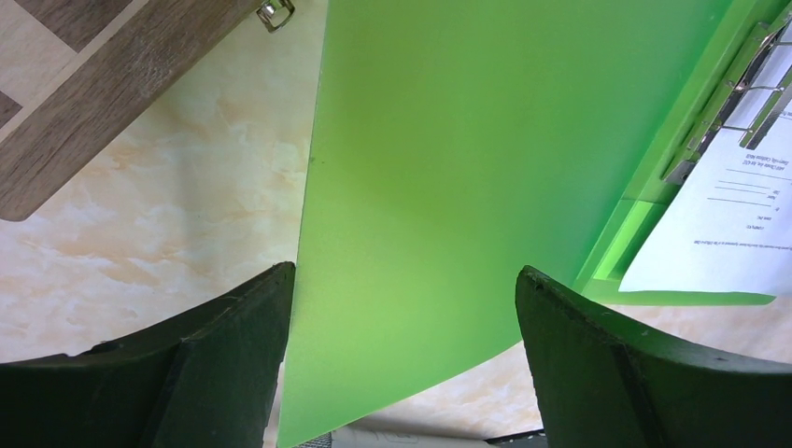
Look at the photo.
hand lined up w/ the metal clip seen at (271,22) to within 0.03 m? no
For this image, determine the depth of the metal clip seen at (271,22). Depth: 0.160 m.
